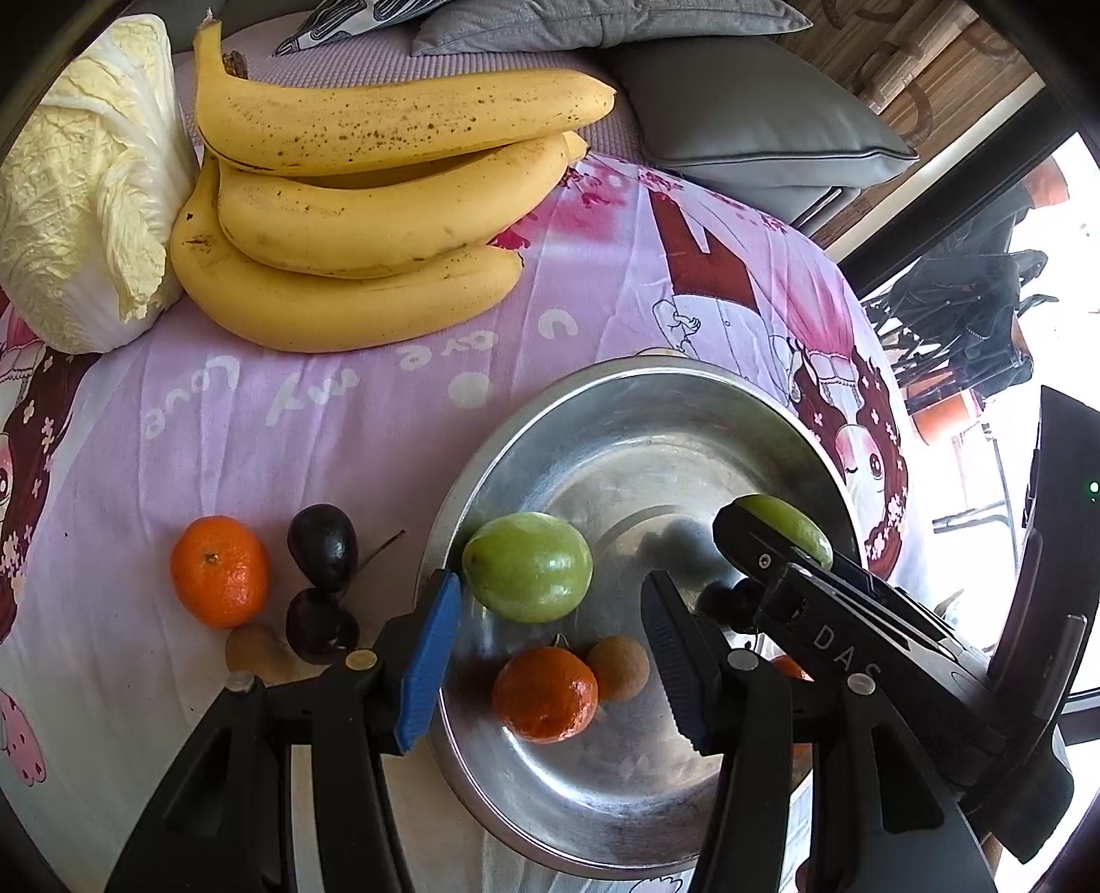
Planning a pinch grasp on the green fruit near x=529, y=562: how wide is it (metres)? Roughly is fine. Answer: 0.04m
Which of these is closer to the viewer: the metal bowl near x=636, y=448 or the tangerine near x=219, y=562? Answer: the tangerine
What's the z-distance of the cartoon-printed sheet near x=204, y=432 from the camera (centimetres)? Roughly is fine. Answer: 14cm
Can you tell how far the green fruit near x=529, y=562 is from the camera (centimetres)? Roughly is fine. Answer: 12cm
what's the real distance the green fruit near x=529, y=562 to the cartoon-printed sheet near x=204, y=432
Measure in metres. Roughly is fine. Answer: 0.15m
